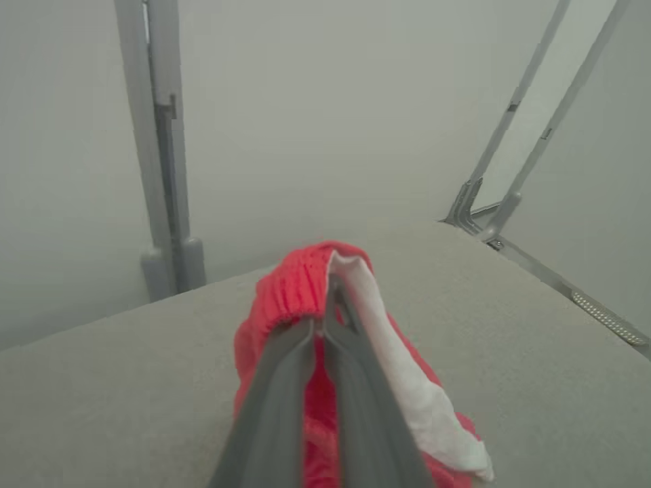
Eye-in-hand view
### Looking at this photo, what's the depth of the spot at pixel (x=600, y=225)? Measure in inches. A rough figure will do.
Approx. 37 inches

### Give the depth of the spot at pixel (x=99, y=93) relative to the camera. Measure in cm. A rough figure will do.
Approx. 42 centimeters

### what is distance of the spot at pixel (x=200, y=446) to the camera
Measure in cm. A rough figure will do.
Approx. 25 centimeters

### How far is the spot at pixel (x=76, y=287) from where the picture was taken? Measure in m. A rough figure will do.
Approx. 0.54 meters

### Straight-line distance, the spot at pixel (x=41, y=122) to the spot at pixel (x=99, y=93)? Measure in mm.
Approx. 77 millimeters

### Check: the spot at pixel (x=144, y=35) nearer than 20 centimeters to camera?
No

